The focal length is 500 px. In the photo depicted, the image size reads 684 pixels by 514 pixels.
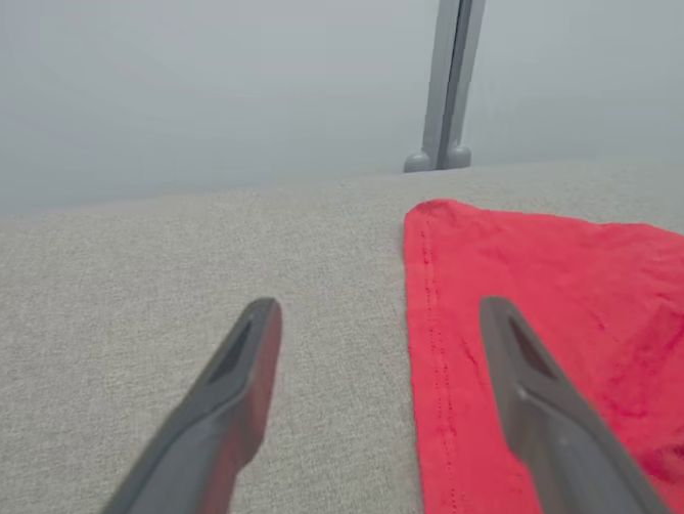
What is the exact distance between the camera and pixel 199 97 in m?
0.623

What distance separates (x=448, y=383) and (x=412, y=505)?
0.061m

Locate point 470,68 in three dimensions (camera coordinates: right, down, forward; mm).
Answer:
(179, -262, 691)

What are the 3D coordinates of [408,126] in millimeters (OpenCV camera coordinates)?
(95, -184, 711)

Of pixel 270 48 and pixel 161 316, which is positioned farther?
pixel 270 48

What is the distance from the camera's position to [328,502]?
7.69 inches

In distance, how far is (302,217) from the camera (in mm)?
372

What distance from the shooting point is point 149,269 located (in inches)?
12.40

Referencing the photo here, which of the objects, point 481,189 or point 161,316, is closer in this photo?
point 161,316

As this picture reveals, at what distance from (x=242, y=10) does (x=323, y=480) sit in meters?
0.533

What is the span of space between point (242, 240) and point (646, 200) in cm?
32.9

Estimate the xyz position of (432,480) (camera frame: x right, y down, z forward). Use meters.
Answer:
(0.037, 0.091, 0.197)

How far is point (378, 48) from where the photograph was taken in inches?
25.14

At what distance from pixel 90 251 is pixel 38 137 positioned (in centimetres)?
35.5

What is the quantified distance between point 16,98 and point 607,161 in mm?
625

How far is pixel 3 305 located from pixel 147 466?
273 millimetres

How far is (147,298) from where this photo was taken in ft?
0.962

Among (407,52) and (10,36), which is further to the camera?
(407,52)

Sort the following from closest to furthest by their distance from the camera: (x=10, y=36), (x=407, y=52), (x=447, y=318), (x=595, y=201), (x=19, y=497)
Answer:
(x=19, y=497)
(x=447, y=318)
(x=595, y=201)
(x=10, y=36)
(x=407, y=52)

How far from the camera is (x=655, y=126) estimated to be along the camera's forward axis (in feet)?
2.678

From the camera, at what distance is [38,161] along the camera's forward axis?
62.2cm

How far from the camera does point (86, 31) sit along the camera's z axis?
0.556 meters

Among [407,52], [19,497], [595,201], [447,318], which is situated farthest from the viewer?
[407,52]
